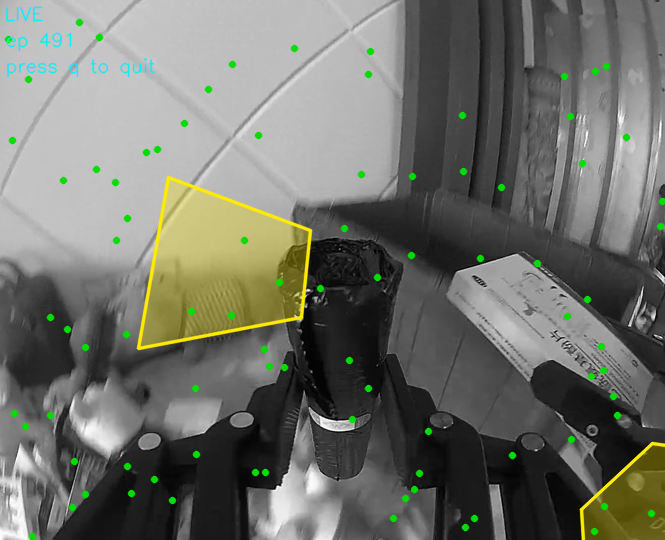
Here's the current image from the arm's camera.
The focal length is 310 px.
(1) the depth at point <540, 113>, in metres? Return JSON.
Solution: {"answer_m": 0.883}
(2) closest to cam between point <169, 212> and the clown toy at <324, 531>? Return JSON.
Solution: {"answer": "clown toy at <324, 531>"}
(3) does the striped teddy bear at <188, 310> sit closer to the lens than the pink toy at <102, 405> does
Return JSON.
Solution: {"answer": false}
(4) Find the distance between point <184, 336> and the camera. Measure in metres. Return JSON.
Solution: {"answer_m": 0.577}
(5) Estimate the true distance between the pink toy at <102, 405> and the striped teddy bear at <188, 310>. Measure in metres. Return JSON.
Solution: {"answer_m": 0.332}
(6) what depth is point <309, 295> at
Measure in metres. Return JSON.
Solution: {"answer_m": 0.071}
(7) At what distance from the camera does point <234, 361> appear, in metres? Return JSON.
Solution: {"answer_m": 0.601}
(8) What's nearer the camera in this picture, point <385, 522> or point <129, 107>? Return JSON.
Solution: {"answer": "point <385, 522>"}
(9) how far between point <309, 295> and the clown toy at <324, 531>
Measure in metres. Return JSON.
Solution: {"answer_m": 0.288}
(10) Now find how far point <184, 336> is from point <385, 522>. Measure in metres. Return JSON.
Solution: {"answer_m": 0.506}
